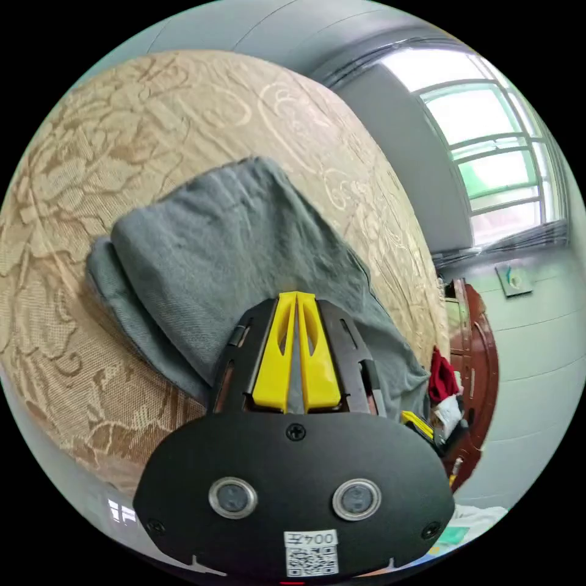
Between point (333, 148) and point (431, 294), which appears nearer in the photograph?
point (333, 148)

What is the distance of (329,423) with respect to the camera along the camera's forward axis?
0.048 m

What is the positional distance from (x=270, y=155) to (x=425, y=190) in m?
2.268

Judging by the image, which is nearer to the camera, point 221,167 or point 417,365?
point 221,167

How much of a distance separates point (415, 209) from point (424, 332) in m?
1.838

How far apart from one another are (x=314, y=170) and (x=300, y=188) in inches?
3.15

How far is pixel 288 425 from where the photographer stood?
0.048 m

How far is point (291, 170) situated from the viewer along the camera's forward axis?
22.1cm

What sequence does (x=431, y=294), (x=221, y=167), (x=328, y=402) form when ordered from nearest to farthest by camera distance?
1. (x=328, y=402)
2. (x=221, y=167)
3. (x=431, y=294)

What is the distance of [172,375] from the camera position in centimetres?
9.5

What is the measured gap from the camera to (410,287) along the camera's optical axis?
1.817 feet

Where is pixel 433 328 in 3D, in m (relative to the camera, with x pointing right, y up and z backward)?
(0.938, -0.198, -0.933)

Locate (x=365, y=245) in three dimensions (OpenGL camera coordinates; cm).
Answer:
(14.7, 11.1, -33.0)

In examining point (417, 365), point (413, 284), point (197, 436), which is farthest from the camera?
point (413, 284)

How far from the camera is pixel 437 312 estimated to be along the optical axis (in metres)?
1.221

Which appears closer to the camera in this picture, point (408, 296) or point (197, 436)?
point (197, 436)

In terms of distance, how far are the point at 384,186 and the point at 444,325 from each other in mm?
1619

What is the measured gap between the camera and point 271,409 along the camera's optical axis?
2.42 inches

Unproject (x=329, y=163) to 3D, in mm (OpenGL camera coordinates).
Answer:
(76, 296, -304)

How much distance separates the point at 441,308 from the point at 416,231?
3.452ft

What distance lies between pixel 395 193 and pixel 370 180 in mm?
449

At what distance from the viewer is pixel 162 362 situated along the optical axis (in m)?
0.092

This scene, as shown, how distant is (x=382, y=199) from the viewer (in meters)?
0.507
